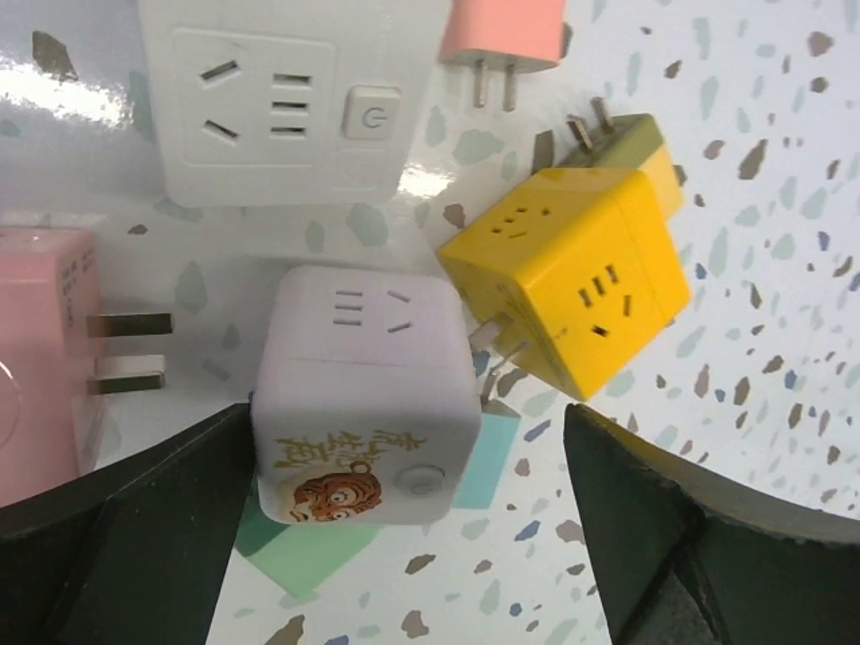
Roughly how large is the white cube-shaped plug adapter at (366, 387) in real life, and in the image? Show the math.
Real size ≈ 6.9 cm
Edges: (366, 270), (366, 522)
Size in the image = 522 - 270 = 252 px
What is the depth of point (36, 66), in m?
0.14
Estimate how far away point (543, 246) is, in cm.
16.4
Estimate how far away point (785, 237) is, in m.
0.30
